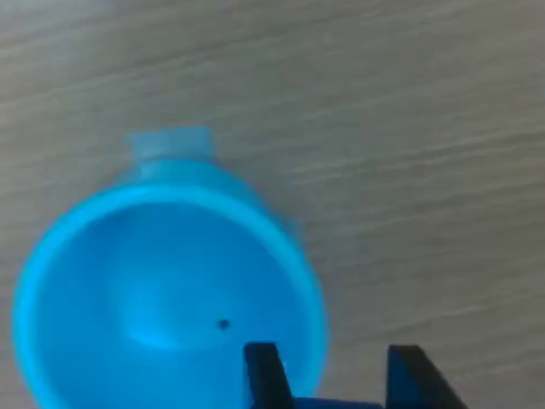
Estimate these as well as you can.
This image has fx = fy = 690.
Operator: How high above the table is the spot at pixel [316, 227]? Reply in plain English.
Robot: Measured up from the table, the spot at pixel [316, 227] is at 0.0 inches.
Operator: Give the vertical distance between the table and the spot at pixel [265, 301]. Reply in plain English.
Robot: Measured up from the table, the spot at pixel [265, 301] is at 0.7 inches.
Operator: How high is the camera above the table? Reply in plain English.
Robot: The camera is 10.9 inches above the table.
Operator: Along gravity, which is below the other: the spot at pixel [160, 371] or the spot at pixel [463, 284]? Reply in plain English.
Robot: Of the spot at pixel [160, 371] and the spot at pixel [463, 284], the spot at pixel [463, 284] is lower.
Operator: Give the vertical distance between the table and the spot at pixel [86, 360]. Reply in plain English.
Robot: Measured up from the table, the spot at pixel [86, 360] is at 1.7 inches.
